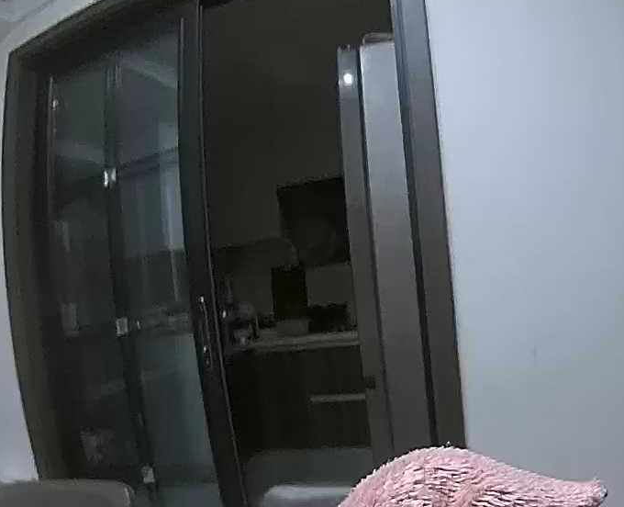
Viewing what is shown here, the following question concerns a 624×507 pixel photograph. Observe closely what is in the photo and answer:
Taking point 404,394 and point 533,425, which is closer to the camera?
point 533,425

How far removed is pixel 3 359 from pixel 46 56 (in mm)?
1129

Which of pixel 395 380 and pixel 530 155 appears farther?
pixel 395 380

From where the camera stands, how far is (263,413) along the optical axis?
11.581 feet

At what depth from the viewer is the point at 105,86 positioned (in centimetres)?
188.3

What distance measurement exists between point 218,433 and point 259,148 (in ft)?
8.290

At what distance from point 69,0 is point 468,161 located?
1.575 metres

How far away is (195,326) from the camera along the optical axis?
1673 mm

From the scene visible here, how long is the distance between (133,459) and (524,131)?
1583mm

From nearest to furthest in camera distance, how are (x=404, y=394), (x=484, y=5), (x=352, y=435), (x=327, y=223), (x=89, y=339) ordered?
(x=484, y=5), (x=404, y=394), (x=89, y=339), (x=352, y=435), (x=327, y=223)

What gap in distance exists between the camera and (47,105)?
1967 millimetres

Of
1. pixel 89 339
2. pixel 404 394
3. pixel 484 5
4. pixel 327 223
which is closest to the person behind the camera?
pixel 484 5

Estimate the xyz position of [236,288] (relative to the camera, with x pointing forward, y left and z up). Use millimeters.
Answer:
(3991, 534, -234)

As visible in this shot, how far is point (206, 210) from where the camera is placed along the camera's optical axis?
1.683m

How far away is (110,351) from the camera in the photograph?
1841 mm

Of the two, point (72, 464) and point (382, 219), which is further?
point (72, 464)

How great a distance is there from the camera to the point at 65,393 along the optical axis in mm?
1926

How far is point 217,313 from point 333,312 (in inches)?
84.75

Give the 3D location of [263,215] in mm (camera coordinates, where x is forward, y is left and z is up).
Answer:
(3831, 327, 263)

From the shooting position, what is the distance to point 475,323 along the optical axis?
4.255 feet

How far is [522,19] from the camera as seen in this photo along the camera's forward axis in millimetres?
1285

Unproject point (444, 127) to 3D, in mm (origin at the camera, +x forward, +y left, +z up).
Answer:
(1344, -307, 318)

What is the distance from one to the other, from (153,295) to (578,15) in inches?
57.34
